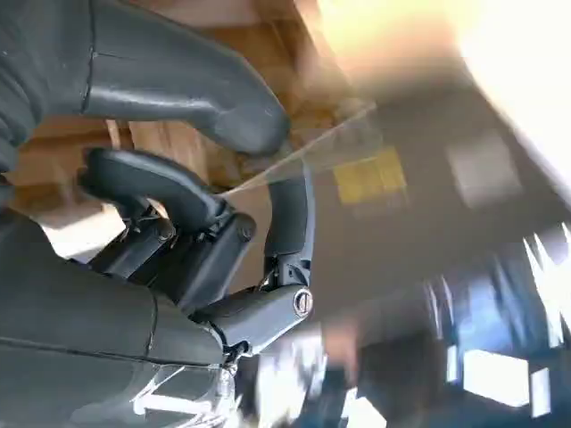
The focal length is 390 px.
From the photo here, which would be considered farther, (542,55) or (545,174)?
(542,55)

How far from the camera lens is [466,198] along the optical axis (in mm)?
395

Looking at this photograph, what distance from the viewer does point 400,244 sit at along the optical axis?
0.382m

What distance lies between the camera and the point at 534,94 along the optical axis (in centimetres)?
60.0

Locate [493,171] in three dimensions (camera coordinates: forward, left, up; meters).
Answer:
(0.407, -0.218, 0.045)

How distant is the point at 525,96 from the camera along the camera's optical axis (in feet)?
2.034

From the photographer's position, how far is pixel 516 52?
538 millimetres

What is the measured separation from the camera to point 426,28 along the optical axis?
414 millimetres

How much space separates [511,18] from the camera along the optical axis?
0.453 m

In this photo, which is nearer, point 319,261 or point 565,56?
point 319,261

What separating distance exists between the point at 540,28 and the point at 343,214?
1.226ft

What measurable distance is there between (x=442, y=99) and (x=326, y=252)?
9.29 inches

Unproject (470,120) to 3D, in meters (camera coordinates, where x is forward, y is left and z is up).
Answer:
(0.437, -0.208, 0.105)

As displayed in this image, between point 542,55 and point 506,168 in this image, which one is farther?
point 542,55

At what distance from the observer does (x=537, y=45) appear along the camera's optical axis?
541mm

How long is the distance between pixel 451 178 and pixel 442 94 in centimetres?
11.8

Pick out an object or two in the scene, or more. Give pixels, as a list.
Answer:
- clear card [293, 156]

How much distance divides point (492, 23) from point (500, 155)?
163 millimetres
